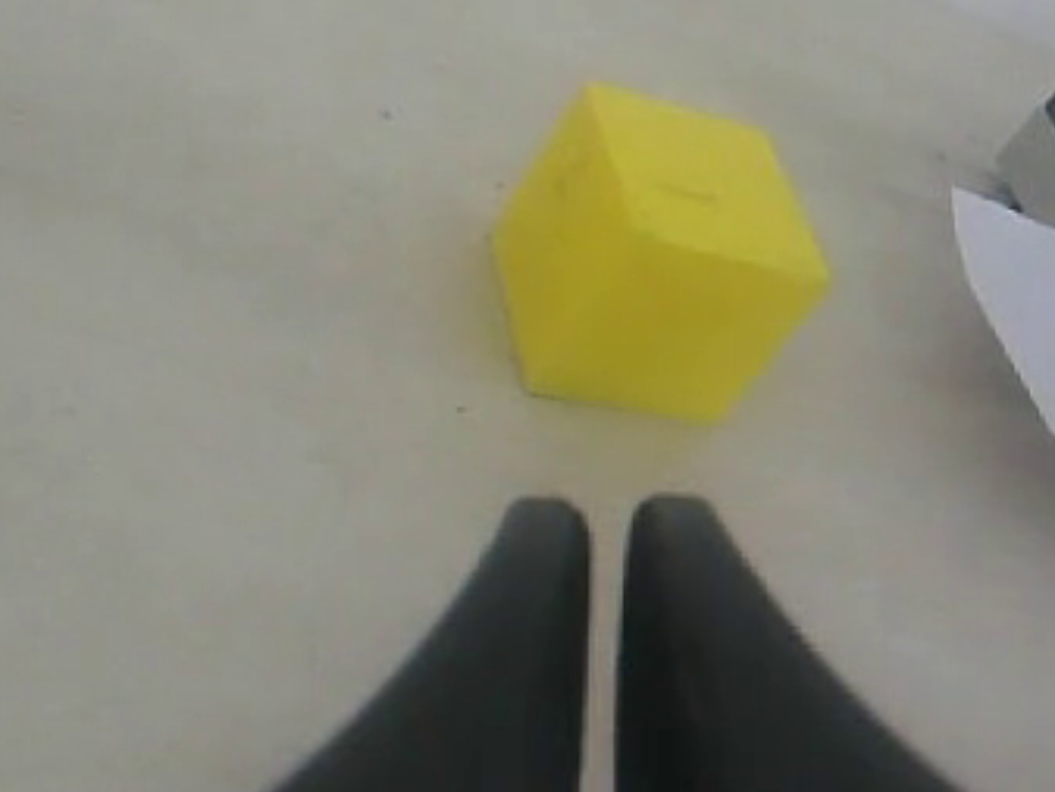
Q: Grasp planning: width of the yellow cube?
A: 9.0 cm
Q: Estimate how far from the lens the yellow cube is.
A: 36.6 cm
